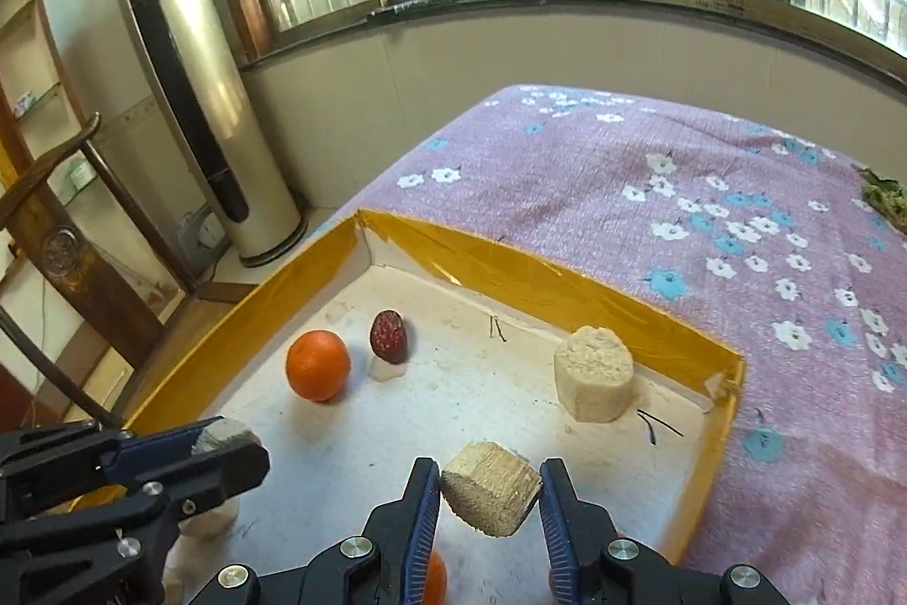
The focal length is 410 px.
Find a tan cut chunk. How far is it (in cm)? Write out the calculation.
Pixel: (488, 486)
Edges: (448, 464), (528, 510)
Size in pixels = √((528 - 448)² + (510 - 464)²) = 92 px
Actual size ≈ 2.6 cm
Depth = focal length · actual size / size in pixels = 410 · 2.6 / 92 = 11.6 cm
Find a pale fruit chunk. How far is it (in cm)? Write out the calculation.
Pixel: (593, 362)
Edges: (593, 327), (593, 422)
Size in pixels = 422 - 327 = 95 px
Actual size ≈ 4.0 cm
Depth = focal length · actual size / size in pixels = 410 · 4.0 / 95 = 17.3 cm
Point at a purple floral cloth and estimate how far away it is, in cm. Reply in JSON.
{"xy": [768, 219], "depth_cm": 25.0}
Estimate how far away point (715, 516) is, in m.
0.144
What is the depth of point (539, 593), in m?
0.138
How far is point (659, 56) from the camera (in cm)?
76.2
